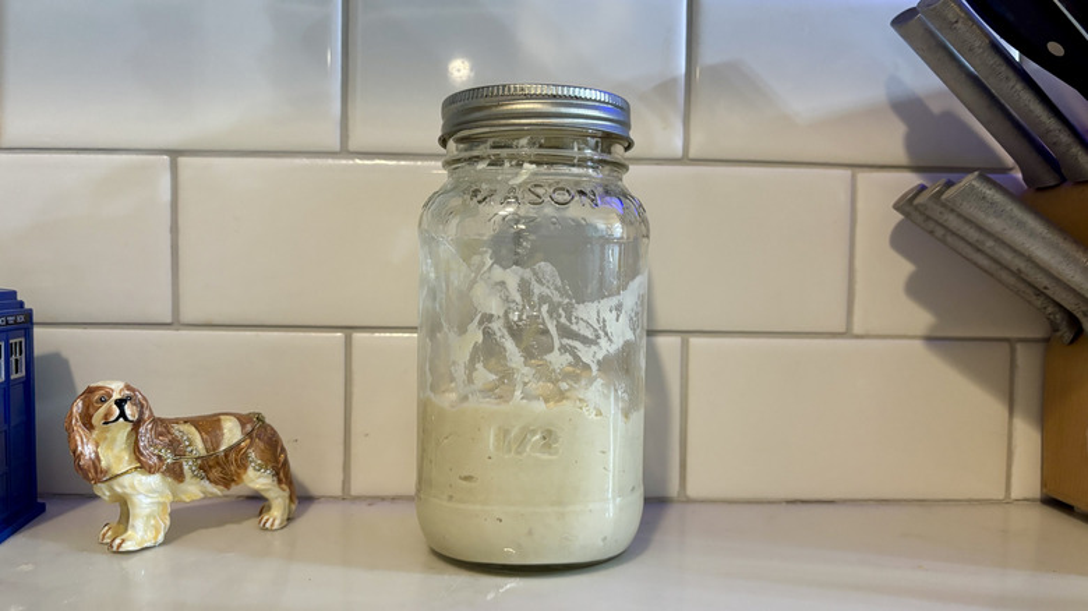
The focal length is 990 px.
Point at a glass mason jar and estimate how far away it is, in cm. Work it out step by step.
Position in the image: (533, 332)
Edges: (529, 562), (537, 85)
Size in pixels = √((537 − 529)² + (562 − 85)²) = 477 px
Real size ≈ 18.0 cm
Distance from the camera = focal length × real size / size in pixels = 990 × 18.0 / 477 = 37.4 cm
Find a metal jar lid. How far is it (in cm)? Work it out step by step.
Position in the image: (536, 109)
Edges: (442, 108), (629, 110)
Size in pixels = √((629 − 442)² + (110 − 108)²) = 187 px
Real size ≈ 6.8 cm
Distance from the camera = focal length × real size / size in pixels = 990 × 6.8 / 187 = 36.0 cm
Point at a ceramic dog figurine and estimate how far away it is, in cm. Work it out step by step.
Position in the image: (170, 461)
Edges: (70, 447), (293, 483)
Size in pixels = √((293 − 70)² + (483 − 447)²) = 226 px
Real size ≈ 8.8 cm
Distance from the camera = focal length × real size / size in pixels = 990 × 8.8 / 226 = 38.5 cm
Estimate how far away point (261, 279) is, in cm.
45.2
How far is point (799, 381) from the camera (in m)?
0.467
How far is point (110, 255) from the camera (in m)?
0.450
